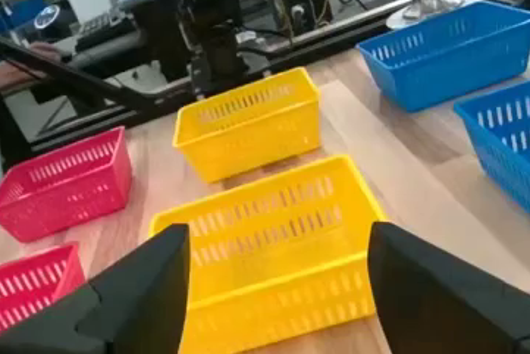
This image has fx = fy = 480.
**Question:** To retreat from the red basket at <65, 188>, should a gripper at the image's centre head right or left in the picture?
**Answer:** right

**Question:** If the red basket at <65, 188> were shoved to the left across the picture, would it head toward the middle or the edge?
**Answer:** the edge

